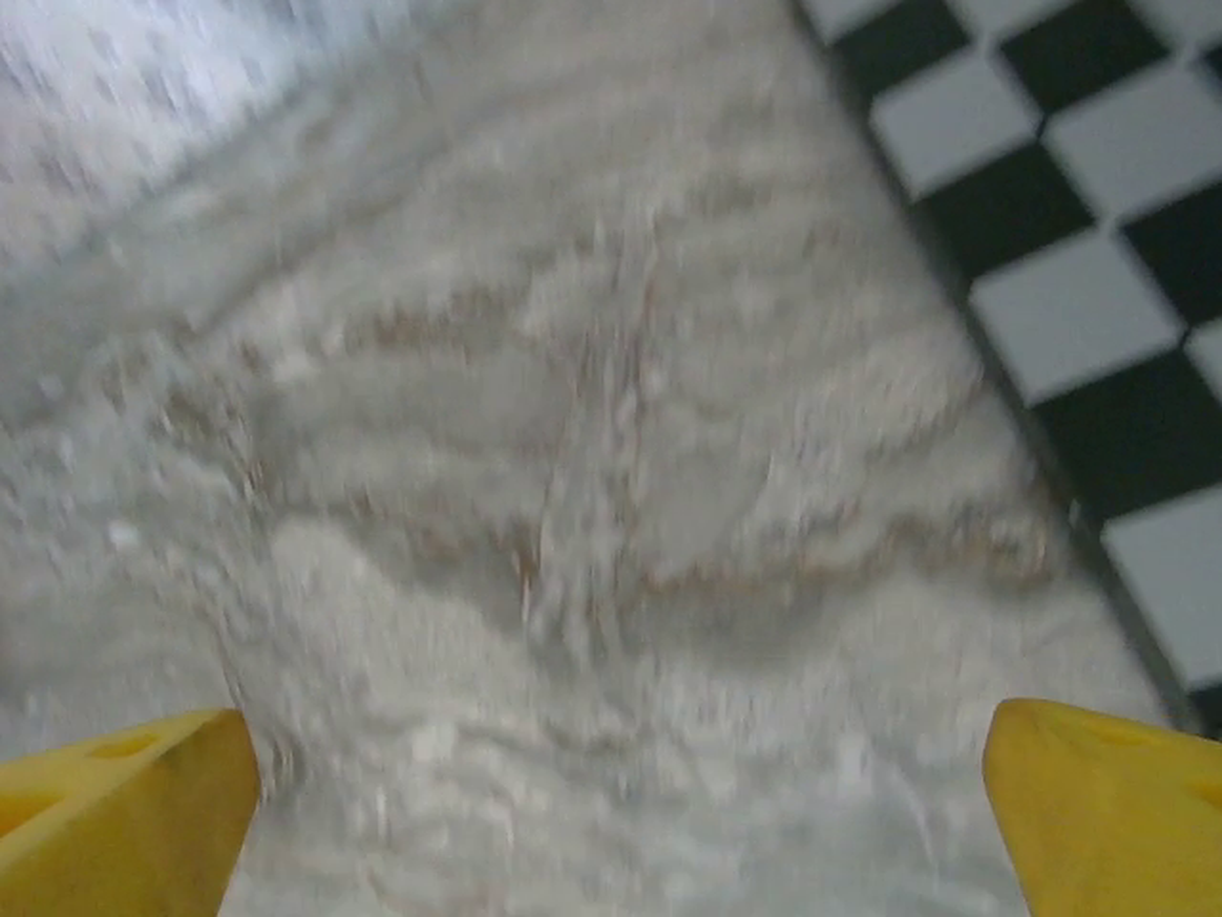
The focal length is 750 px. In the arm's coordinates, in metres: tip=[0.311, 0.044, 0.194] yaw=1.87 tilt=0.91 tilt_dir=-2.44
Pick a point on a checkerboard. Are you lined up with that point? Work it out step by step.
Checkerboard: at (1045, 132)
Where the gripper would land if lowered straight down: (871, 742)
Offset right in the picture ≈ 0.084 m
Offset up in the picture ≈ 0.173 m
Picture right, in the arm's axes = (cos(yaw), sin(yaw)) = (cos(1.87), sin(1.87)) = (-0.295, 0.956)
Picture up, in the arm's axes = (-sin(yaw), cos(yaw)) = (-0.956, -0.295)
Move = offset right · picture right + offset up · picture up = 0.084 · (-0.295, 0.956) + 0.173 · (-0.956, -0.295) = (-0.190, 0.029) m
New position = tip + move = (0.311, 0.044) + (-0.190, 0.029) = (0.121, 0.073) m
Distance to move = √((-0.190)² + 0.029²) = 0.192 m
Lined up (within 0.02 m)? 0.192 ≥ 0.02, so no
